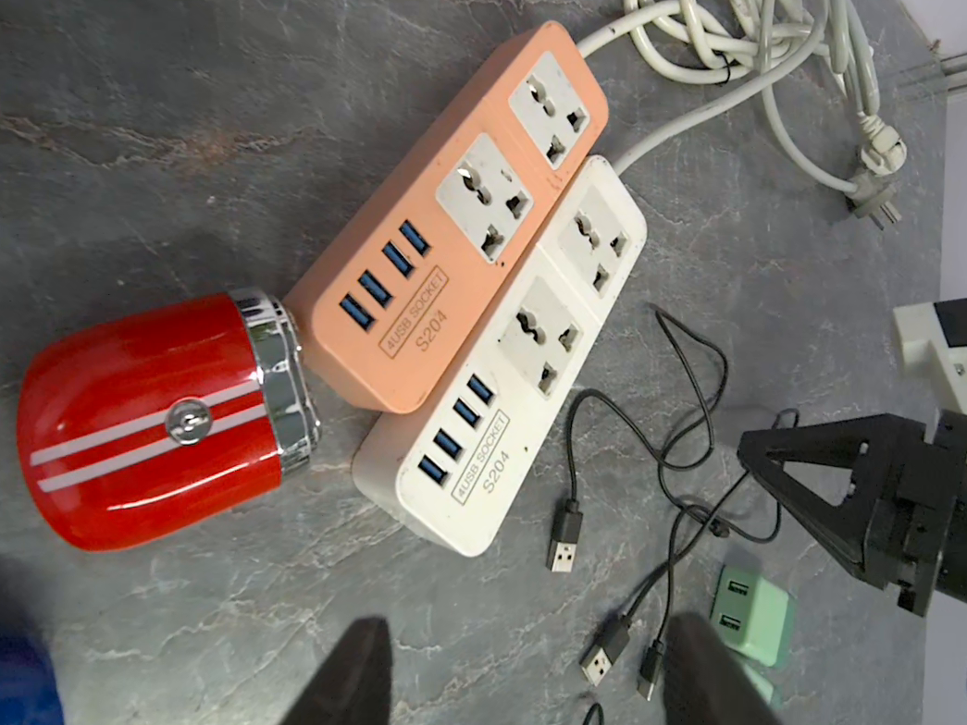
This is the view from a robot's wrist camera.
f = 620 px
Operator: What forward distance along the gripper's pointing direction separates the fingertips from the orange power strip (millimeters)?
Robot: 148
Operator: Which side would I find the orange power strip on relative to my fingers, left or right?
Robot: left
Operator: what's the side-to-side gap from the fingers to the red electric shaver
Answer in millimeters. Count right as positive.
Robot: -90
Operator: Teleop check — nudging the hand 200 mm forward, would it still be short of the red electric shaver? (Y/N)
Robot: N
